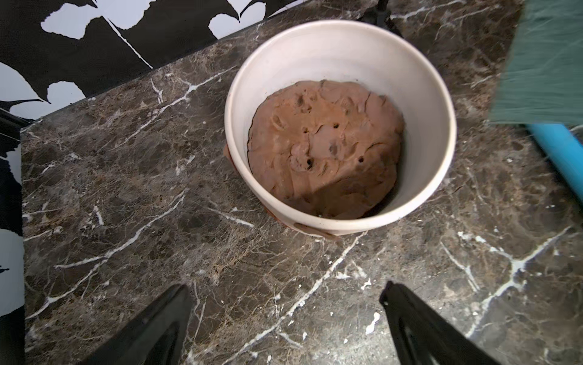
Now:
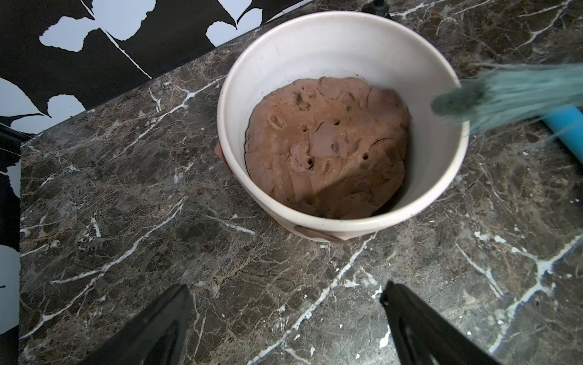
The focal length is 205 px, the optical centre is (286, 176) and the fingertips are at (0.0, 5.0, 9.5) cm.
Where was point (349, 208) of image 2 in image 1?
[344, 207]
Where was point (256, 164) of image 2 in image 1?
[259, 162]
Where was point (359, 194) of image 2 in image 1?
[354, 194]
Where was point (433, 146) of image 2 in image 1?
[424, 150]
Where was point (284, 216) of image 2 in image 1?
[284, 213]
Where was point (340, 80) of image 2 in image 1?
[341, 84]
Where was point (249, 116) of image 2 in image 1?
[253, 116]
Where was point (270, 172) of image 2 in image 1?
[271, 171]
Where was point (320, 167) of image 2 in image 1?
[319, 167]
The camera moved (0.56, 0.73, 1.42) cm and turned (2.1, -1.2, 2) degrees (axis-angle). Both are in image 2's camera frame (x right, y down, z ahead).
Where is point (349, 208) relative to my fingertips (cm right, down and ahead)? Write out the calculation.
In image 1: (344, 207)
Lens distortion: small
With the camera's turn undone = (344, 207) rotated by (-2.1, 1.2, -2) degrees = (350, 213)
Disparity in y = 213 − 208 = 5 px, too small to triangulate
Depth ≈ 20.5 cm
Right of the camera ≈ 6.3 cm
Down from the camera ≈ 3.0 cm
From the fingertips = (right, down, depth) − fingertips = (6.3, 3.0, 20.5) − (0.0, 5.0, 9.5) = (6.3, -2.0, 11.0) cm
Between the fingers? no
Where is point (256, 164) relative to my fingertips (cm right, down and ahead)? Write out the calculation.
In image 1: (259, 162)
Lens distortion: small
With the camera's turn undone = (259, 162) rotated by (-2.1, 1.2, -2) degrees = (263, 170)
Disparity in x = 263 − 256 = 7 px, too small to triangulate
Depth ≈ 21.9 cm
Right of the camera = (x − centre x) × depth / focal length = (256 − 286) × 21.9 / 205 = -3.2 cm
Down from the camera = (y − centre y) × depth / focal length = (164 − 176) × 21.9 / 205 = -1.3 cm
From the fingertips = (right, down, depth) − fingertips = (-3.2, -1.3, 21.9) − (0.0, 5.0, 9.5) = (-3.2, -6.3, 12.4) cm
Between the fingers? no
